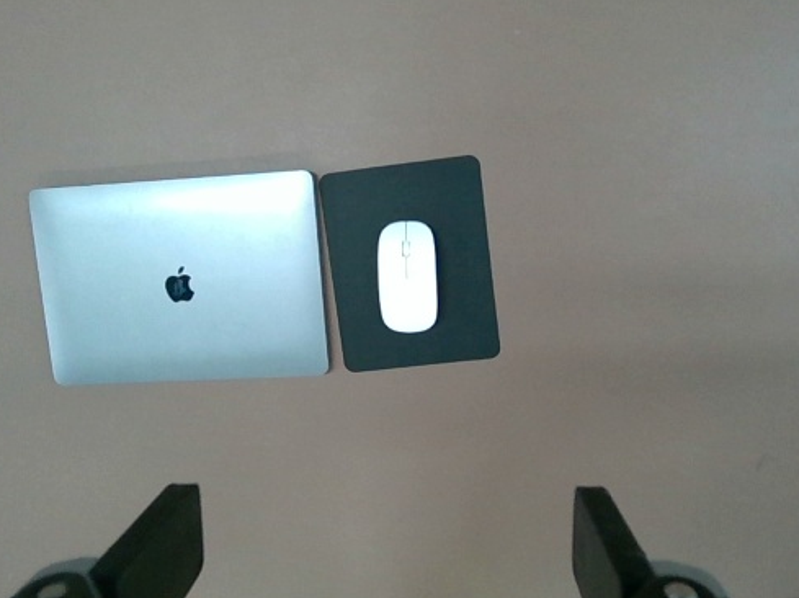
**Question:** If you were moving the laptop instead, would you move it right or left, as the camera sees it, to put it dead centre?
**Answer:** right

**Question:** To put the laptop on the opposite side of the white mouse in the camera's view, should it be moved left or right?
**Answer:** right

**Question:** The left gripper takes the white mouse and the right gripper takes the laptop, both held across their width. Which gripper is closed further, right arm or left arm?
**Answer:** left arm

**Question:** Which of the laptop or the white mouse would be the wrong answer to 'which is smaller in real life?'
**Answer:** the laptop

